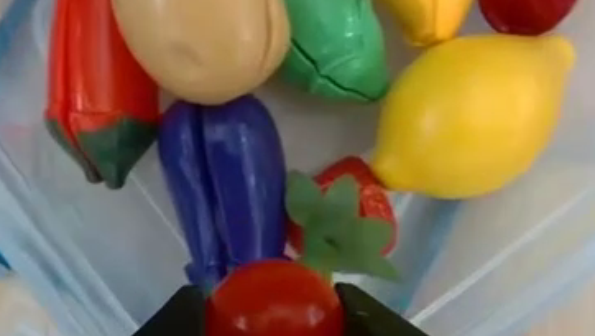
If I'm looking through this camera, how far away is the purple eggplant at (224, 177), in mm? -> ~133 mm
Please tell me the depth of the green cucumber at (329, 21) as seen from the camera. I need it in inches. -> ~5.8 in
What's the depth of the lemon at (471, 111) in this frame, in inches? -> ~5.5 in
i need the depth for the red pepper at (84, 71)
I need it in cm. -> ~12.7 cm
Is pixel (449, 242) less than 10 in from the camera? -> yes
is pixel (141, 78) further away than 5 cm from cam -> yes
